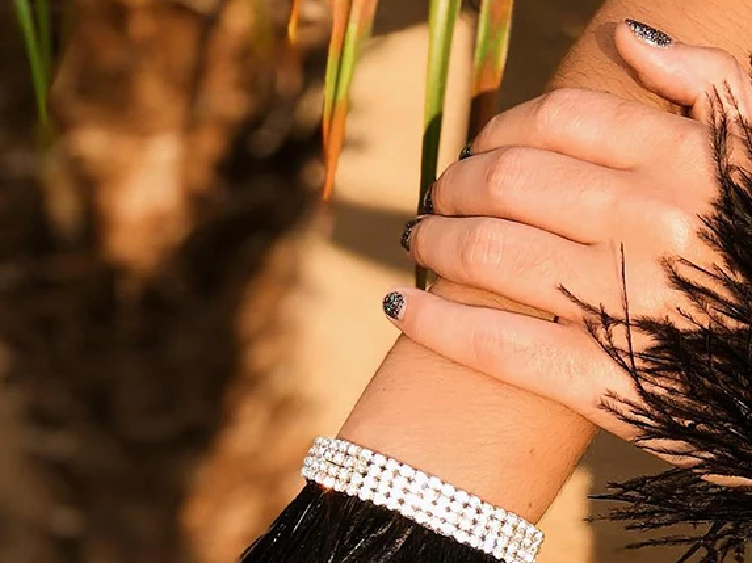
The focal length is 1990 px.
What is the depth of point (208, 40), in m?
0.675
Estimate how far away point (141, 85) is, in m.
0.682
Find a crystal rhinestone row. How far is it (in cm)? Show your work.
Position in the image: (423, 501)
Edge pixels: (310, 449), (536, 549)
Size in pixels = sqrt((536 - 310)^2 + (549 - 449)^2) = 247 px
Physical size: about 6.2 cm
Depth = focal length * physical size / size in pixels = 1990 * 6.2 / 247 = 50.0 cm
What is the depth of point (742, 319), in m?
0.499
